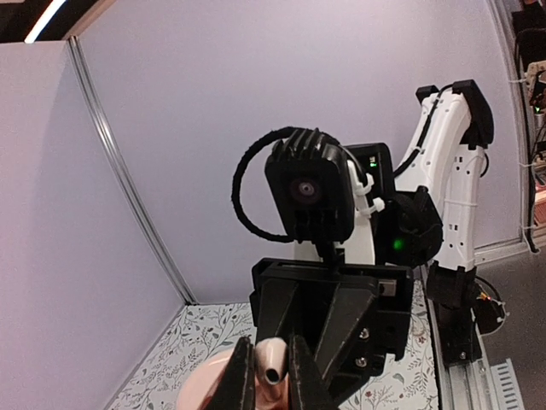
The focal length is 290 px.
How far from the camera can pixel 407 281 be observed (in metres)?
0.147

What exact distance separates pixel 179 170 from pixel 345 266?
2.174 ft

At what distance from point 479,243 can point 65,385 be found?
3.413 feet

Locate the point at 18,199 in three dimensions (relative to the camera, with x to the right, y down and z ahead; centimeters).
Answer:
(-57.7, -0.4, 49.4)

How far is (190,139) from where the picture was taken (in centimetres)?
70.3

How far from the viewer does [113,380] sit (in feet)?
1.901

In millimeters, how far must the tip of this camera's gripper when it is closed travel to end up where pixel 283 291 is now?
58

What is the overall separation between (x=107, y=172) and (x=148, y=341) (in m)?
0.505

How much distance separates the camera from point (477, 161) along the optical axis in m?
0.353

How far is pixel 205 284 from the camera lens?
2.920 feet

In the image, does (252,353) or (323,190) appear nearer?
(252,353)

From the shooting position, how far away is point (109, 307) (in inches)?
25.84

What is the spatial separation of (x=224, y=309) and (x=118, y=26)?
858 millimetres

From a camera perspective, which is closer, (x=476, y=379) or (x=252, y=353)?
(x=252, y=353)

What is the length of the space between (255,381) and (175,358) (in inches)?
28.14

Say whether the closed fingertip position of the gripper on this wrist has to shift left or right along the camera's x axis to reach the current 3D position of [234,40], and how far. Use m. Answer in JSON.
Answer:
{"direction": "left", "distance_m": 0.081}

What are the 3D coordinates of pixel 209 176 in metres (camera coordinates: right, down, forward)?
(-0.155, -0.062, 0.727)

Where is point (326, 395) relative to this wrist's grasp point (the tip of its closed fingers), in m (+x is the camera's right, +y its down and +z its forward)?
(0.013, -0.004, -0.034)

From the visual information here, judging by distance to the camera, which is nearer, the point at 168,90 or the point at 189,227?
the point at 168,90

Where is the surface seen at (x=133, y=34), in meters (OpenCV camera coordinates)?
(-0.364, -0.442, 0.630)

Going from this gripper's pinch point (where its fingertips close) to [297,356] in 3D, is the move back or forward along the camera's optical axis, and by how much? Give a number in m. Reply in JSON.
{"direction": "back", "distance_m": 0.017}

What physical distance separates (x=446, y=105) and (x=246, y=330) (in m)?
0.636

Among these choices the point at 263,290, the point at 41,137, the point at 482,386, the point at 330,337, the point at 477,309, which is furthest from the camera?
the point at 41,137

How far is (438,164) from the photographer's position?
0.984 ft

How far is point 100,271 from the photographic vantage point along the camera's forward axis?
0.665 m

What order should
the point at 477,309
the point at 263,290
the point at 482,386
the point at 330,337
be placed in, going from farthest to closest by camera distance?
the point at 477,309, the point at 482,386, the point at 263,290, the point at 330,337

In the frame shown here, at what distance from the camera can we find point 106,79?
2.315 feet
